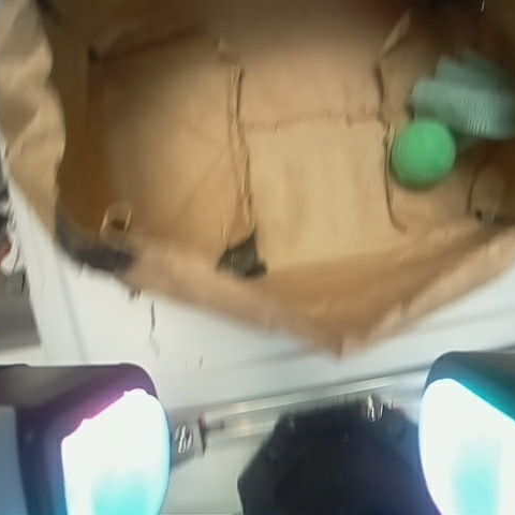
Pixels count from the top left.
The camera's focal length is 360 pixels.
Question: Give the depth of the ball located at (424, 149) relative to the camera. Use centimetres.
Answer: 22.7 cm or so.

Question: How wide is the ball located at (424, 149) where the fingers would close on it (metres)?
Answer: That'd be about 0.042 m.

